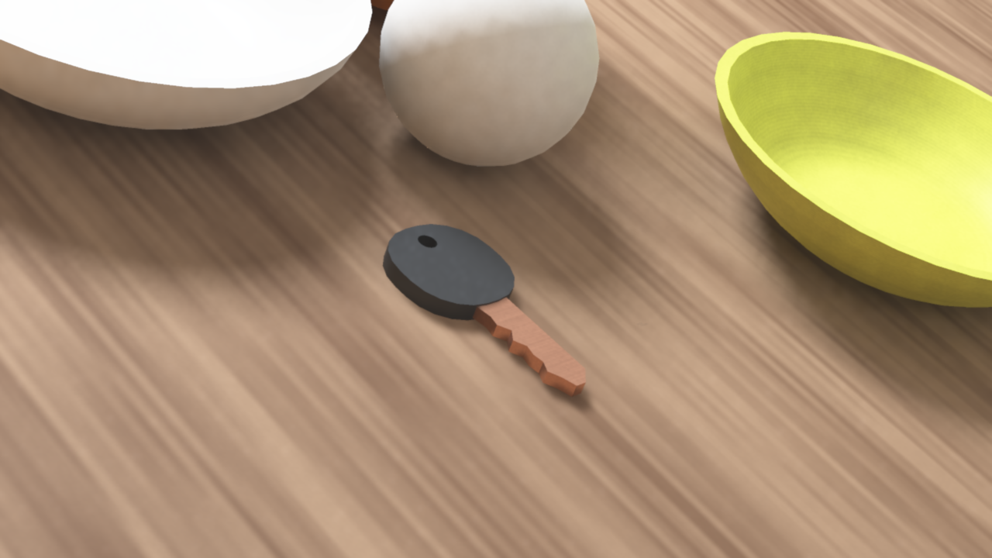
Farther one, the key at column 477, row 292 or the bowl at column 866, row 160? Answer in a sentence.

That would be the bowl.

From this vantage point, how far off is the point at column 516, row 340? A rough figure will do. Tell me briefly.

About 36 centimetres.

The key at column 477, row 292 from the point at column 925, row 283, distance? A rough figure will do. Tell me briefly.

roughly 10 centimetres

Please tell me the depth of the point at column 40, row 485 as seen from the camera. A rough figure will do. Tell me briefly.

29 centimetres.

